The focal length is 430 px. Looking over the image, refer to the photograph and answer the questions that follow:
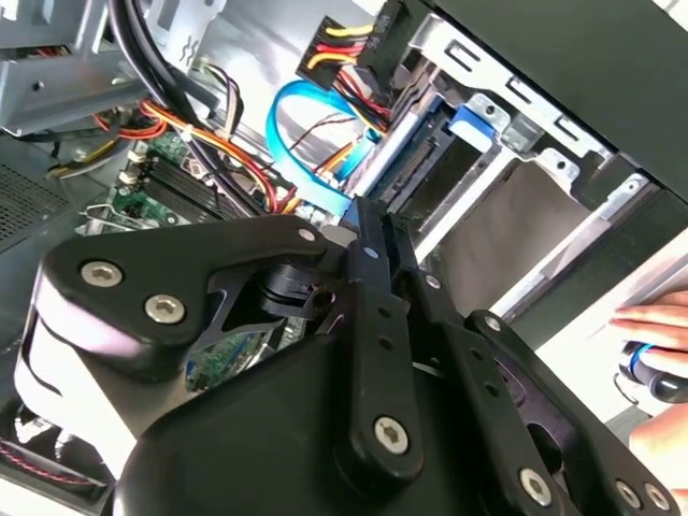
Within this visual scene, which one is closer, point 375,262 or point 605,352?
point 375,262

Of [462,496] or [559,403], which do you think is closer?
[462,496]

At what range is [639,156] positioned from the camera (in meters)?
0.145

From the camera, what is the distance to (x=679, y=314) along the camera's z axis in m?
0.335

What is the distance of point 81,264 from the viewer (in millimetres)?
71

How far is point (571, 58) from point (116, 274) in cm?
14.3

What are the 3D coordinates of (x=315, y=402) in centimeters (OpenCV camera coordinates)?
(-0.5, 2.5, 7.2)

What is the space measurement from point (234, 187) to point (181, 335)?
0.217 m

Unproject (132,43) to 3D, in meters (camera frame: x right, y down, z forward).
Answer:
(-0.098, -0.099, 0.197)

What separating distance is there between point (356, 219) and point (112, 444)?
93 mm

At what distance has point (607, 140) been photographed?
14.5 centimetres

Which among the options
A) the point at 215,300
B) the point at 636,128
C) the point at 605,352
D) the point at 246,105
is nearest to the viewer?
the point at 215,300

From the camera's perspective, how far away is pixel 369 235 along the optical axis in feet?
0.432

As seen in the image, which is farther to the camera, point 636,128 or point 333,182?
point 333,182

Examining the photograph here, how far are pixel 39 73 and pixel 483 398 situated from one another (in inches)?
8.93

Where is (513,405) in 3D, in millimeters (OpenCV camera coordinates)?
(32, 29, 80)

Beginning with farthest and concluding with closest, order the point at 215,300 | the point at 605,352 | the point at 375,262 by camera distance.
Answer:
the point at 605,352 > the point at 375,262 > the point at 215,300

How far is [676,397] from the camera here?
0.352 meters

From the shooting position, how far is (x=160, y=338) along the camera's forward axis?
2.63 inches

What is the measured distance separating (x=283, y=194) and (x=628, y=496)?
0.972 feet

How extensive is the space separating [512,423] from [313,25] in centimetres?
29.2

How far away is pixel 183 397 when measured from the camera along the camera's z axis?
71 millimetres

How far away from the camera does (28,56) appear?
0.595 feet
